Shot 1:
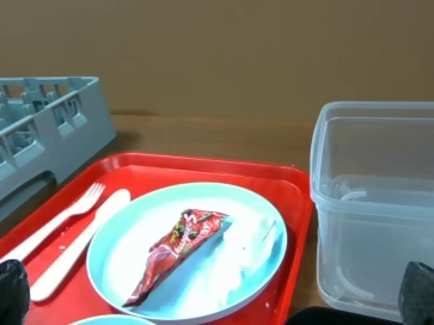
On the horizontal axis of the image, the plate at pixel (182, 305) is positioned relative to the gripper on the left.
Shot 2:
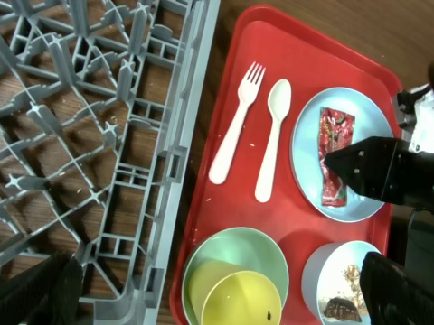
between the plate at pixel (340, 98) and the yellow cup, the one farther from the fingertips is the plate.
